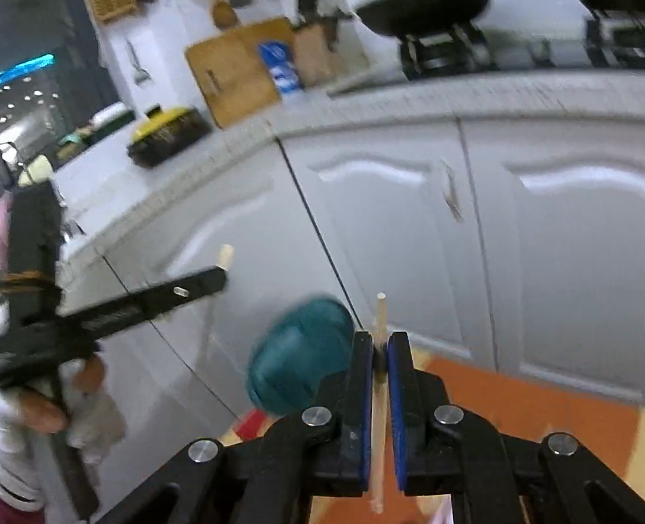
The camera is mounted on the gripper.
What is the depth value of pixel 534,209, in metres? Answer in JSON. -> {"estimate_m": 0.494}
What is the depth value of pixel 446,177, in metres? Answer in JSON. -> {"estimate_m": 0.565}
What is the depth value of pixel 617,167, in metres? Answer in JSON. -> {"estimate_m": 0.357}
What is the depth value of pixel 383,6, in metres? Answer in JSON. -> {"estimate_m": 0.592}
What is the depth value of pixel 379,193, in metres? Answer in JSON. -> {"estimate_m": 0.713}
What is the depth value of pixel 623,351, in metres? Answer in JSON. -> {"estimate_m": 0.505}
